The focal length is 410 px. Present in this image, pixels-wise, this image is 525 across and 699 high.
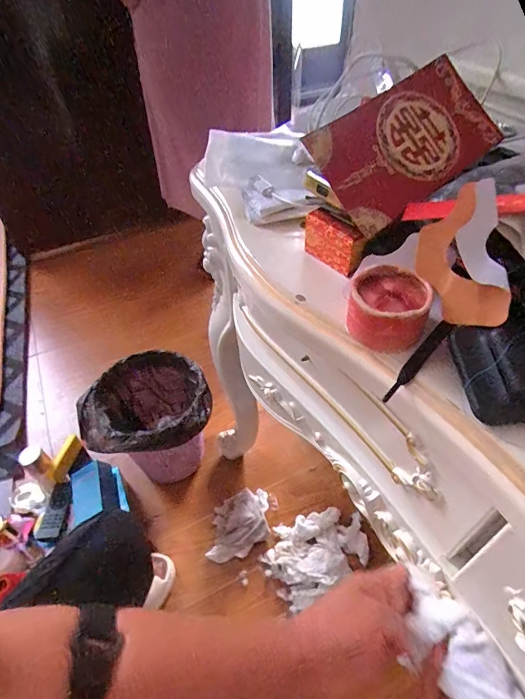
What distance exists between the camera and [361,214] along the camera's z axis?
1.015 feet

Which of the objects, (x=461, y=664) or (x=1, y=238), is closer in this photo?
(x=461, y=664)

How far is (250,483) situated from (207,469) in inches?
4.55

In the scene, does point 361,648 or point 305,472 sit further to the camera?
point 305,472

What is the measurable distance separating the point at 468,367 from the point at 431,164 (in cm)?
18.3

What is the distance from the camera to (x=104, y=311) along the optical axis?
154.8 cm

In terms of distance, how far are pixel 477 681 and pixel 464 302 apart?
0.877ft

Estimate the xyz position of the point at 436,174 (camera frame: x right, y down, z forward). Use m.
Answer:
(0.143, -0.144, 0.339)

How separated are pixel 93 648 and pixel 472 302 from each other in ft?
1.01

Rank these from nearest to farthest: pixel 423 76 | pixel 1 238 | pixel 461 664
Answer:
pixel 461 664, pixel 423 76, pixel 1 238

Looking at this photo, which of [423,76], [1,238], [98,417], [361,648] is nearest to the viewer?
[361,648]

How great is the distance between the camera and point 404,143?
0.33 metres

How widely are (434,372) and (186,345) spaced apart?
4.299ft

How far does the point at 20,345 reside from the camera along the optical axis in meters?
1.38

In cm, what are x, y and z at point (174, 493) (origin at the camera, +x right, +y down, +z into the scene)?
(-21.6, 35.4, 101.2)

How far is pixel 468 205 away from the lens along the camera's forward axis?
27.5 cm

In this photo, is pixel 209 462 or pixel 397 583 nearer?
pixel 397 583

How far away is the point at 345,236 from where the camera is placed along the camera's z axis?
12.85 inches

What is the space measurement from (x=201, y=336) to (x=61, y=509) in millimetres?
749

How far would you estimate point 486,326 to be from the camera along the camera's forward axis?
0.26 meters

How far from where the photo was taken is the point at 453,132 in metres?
0.34

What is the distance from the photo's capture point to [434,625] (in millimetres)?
327

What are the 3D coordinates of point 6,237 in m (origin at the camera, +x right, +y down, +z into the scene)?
(-1.123, -0.493, 1.810)
